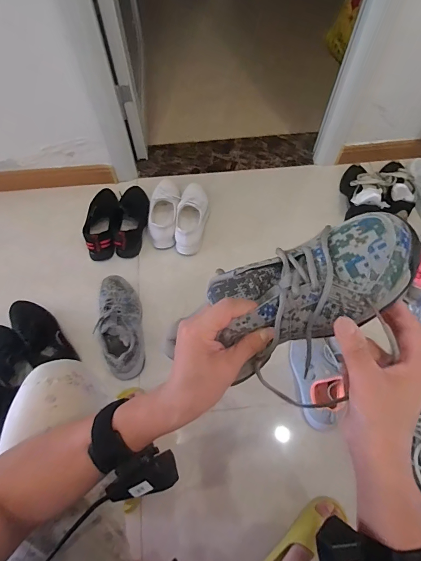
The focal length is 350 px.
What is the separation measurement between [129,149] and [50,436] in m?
0.967

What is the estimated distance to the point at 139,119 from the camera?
1.119m

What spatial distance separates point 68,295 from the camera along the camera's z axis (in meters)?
1.030

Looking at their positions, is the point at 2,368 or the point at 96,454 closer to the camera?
the point at 96,454

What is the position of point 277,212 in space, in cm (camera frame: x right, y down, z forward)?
(21.2, -21.7, 109.5)

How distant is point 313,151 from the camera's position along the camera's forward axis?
4.015ft

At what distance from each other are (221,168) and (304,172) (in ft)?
0.937

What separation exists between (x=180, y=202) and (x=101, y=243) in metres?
0.263

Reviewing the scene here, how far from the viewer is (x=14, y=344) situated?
839 millimetres

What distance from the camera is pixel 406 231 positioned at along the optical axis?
0.902 feet

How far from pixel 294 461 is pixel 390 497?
602 millimetres

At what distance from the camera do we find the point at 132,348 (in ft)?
2.763

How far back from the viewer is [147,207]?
1.079m

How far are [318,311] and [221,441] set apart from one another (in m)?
0.642

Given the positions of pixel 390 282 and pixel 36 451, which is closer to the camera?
pixel 390 282

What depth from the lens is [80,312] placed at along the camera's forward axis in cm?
101.7

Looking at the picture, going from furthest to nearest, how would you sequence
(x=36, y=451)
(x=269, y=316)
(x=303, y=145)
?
(x=303, y=145), (x=36, y=451), (x=269, y=316)

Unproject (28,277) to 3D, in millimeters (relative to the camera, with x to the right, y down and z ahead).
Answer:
(-563, -10, 1070)

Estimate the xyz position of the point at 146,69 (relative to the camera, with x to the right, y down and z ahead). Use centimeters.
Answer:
(-26.7, -87.5, 142.9)

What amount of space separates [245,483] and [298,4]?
2.430 meters

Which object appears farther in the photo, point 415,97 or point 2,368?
point 415,97

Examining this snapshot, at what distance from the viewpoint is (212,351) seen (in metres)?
0.310

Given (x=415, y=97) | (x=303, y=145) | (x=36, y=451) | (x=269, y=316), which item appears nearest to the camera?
(x=269, y=316)
